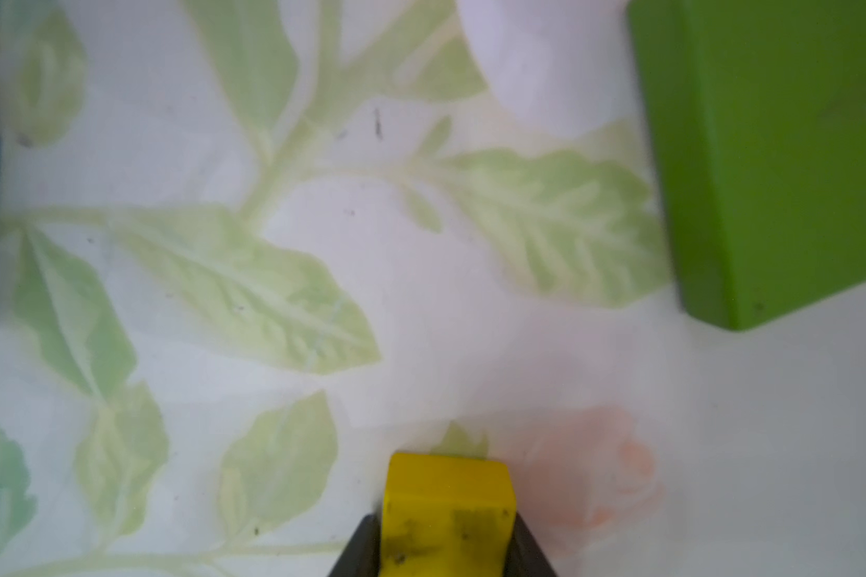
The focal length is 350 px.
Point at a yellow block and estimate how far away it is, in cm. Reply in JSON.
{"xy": [447, 525], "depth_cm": 7.9}
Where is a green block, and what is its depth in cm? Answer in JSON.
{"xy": [760, 76], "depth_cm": 6.1}
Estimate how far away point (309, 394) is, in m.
0.09
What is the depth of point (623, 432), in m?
0.09
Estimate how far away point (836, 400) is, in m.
0.09
